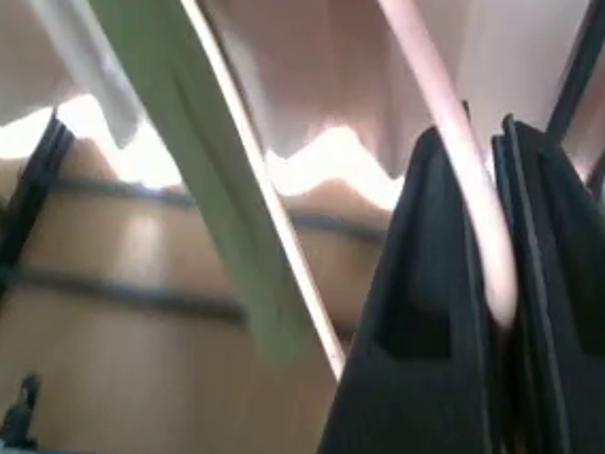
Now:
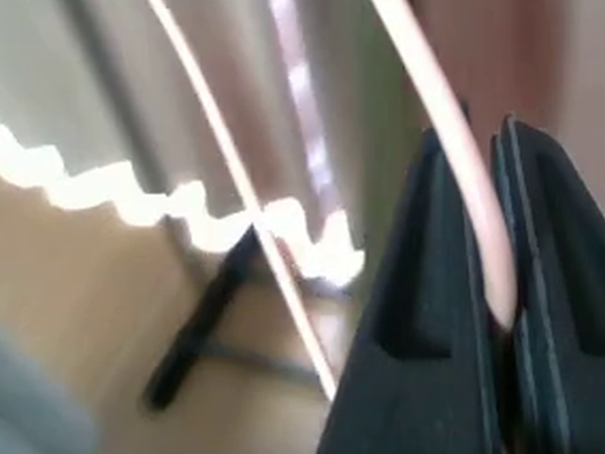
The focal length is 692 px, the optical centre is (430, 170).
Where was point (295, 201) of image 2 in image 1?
[93, 100]
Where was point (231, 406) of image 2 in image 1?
[54, 335]
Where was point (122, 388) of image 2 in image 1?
out of view
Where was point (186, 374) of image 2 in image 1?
out of view
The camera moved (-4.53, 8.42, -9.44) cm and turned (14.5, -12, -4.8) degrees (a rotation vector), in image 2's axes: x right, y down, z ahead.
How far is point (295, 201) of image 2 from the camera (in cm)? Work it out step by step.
Match in image 1: (93, 100)
Lens distortion: small
Without the rotation = (93, 100) rotated by (-14.5, 12, 4.8) degrees = (257, 255)
Parallax in y = 255 - 201 = 54 px
Pixels from centre = 255 - 170 = 85 px
Depth = (focal length * move down - pixels from centre * move ahead) / parallax = (692 * 8.42 - 85 * (-9.44)) / 54 = (5826.64 - (-802.4)) / 54 = 6629.04 / 54 = 122.8 cm
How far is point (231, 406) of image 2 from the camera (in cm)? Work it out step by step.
Match in image 1: (54, 335)
Lens distortion: small
Without the rotation = (54, 335) rotated by (-14.5, 12, 4.8) degrees = (182, 484)
Parallax in y = 484 - 406 = 78 px
Pixels from centre = 484 - 170 = 314 px
Depth = (focal length * move down - pixels from centre * move ahead) / parallax = (692 * 8.42 - 314 * (-9.44)) / 78 = (5826.64 - (-2964.16)) / 78 = 8790.8 / 78 = 112.7 cm
